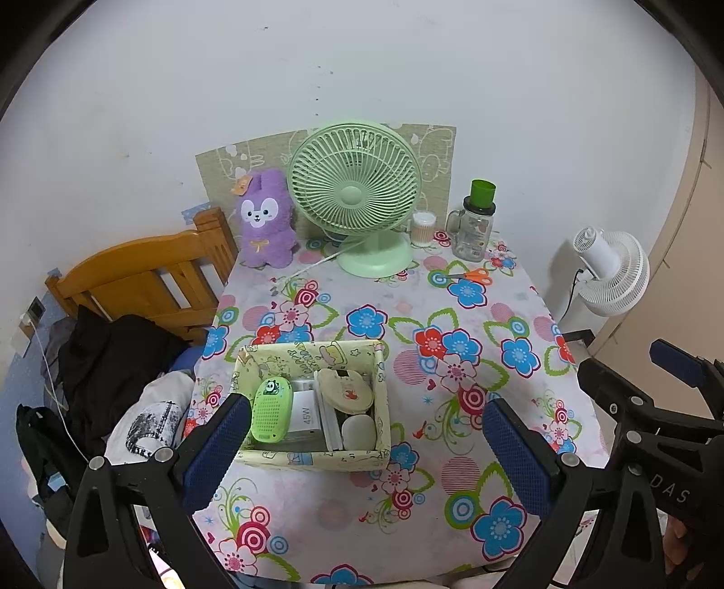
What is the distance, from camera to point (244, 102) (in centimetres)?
41.0

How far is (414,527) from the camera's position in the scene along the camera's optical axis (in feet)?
0.922

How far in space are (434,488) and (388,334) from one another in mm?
269

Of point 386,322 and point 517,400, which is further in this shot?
point 386,322

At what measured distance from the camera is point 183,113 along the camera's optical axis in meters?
0.391

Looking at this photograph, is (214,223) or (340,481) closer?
(340,481)

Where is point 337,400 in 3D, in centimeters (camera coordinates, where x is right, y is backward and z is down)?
(-3.3, -33.2, 10.4)

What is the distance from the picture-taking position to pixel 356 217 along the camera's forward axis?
0.438 meters

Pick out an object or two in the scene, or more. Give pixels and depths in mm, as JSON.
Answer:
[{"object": "purple plush rabbit", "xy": [267, 222], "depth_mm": 550}, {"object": "pale yellow patterned box", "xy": [312, 455], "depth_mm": 267}, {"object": "round cream compact", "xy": [346, 389], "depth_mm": 357}, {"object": "green desk fan", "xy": [355, 195], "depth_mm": 397}, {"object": "green perforated gadget", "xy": [271, 410], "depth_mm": 336}]

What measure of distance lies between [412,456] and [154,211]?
822 mm

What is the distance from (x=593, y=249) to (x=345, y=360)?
72.6cm

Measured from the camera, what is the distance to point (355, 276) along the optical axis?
590 mm

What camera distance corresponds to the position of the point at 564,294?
3.100 ft

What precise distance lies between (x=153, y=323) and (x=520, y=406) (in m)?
1.110

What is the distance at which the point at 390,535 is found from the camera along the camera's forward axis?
0.276 meters

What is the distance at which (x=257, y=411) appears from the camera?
13.75 inches

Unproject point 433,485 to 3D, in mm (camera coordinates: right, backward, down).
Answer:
(93, -318, 229)
